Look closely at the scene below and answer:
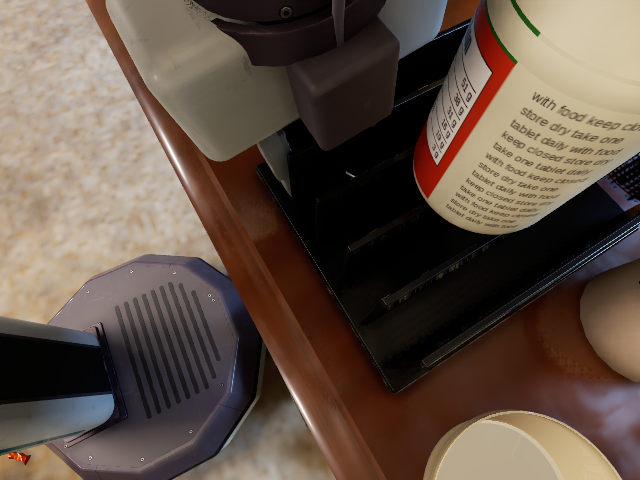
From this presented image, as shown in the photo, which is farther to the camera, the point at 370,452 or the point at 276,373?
the point at 276,373

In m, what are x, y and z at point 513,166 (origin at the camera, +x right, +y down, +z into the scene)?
(0.063, -0.024, 0.117)

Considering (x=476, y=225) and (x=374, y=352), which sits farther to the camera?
(x=374, y=352)

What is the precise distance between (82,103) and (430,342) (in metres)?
1.642

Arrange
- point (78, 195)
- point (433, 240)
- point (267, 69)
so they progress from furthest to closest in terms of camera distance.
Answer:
point (78, 195) → point (433, 240) → point (267, 69)

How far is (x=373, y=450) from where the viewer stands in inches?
7.70

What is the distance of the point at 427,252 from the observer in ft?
0.746

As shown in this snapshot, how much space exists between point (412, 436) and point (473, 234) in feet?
0.416

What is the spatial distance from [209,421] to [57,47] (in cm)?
160.9

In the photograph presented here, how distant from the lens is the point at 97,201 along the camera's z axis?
1234 mm

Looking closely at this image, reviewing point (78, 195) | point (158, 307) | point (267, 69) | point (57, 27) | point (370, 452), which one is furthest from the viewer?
point (57, 27)

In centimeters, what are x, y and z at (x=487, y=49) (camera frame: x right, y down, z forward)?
(4.7, -5.3, 10.1)

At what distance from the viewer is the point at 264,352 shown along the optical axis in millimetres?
987

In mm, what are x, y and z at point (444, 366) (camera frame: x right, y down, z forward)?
(73, 75, 211)

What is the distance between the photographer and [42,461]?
96.3 cm

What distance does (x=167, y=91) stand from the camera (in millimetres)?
104

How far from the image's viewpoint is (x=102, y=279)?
0.884 metres

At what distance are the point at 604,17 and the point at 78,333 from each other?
3.030 feet

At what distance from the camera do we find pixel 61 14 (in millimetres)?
1539

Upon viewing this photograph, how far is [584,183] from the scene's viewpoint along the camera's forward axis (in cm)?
12.1

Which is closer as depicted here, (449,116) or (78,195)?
(449,116)

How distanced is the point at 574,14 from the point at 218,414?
34.65 inches

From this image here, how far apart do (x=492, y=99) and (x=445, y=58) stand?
6.01 inches
